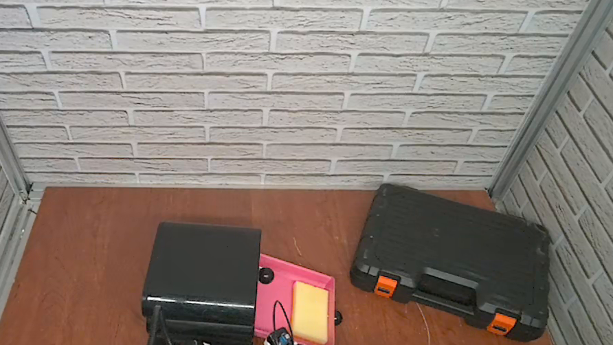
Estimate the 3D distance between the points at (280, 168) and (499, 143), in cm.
51.8
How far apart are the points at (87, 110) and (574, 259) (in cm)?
106.4
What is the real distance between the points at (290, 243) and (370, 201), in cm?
21.9
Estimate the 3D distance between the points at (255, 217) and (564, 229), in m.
0.652
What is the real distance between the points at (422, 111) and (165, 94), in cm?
57.0
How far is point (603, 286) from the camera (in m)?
0.912
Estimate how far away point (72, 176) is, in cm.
125.5
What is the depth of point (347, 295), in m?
1.047
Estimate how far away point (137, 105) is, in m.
1.099
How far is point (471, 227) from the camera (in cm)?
106.6
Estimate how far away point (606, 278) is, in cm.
90.5
